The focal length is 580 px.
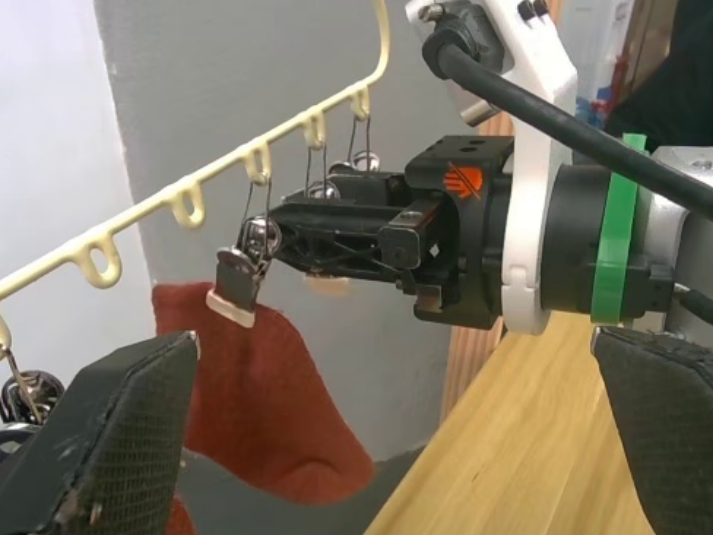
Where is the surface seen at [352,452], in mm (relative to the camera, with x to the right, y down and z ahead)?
(-2, 85, 262)

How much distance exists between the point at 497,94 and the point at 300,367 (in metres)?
0.14

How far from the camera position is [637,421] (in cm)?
9.1

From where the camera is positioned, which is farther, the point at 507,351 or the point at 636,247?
the point at 507,351

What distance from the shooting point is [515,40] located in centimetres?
16.0

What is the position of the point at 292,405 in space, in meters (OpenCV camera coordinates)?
(-0.026, 0.057, 0.236)

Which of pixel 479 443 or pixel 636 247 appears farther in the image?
pixel 479 443

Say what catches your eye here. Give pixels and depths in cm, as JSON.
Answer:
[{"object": "red sock", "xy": [273, 402], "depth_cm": 23.4}]

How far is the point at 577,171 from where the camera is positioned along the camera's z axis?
175 mm

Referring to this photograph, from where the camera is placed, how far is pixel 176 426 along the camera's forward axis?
0.291 feet

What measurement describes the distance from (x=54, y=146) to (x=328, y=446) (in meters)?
0.76

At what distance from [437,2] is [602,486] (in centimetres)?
35.4

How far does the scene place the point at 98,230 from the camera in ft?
0.47

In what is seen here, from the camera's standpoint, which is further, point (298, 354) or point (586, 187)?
point (298, 354)

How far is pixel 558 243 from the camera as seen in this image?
0.554 feet

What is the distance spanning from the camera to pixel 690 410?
7.6 centimetres

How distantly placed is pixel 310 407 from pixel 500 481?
0.704 ft

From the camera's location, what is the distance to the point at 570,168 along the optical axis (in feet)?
0.58
